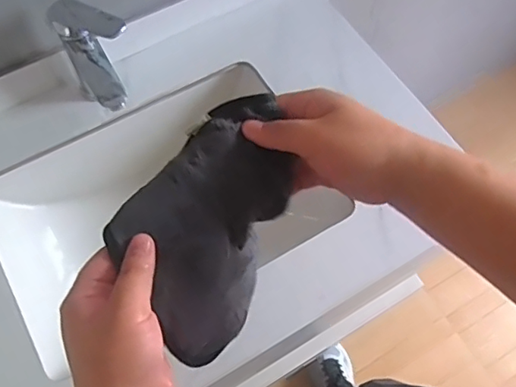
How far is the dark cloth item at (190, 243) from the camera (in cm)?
39.7
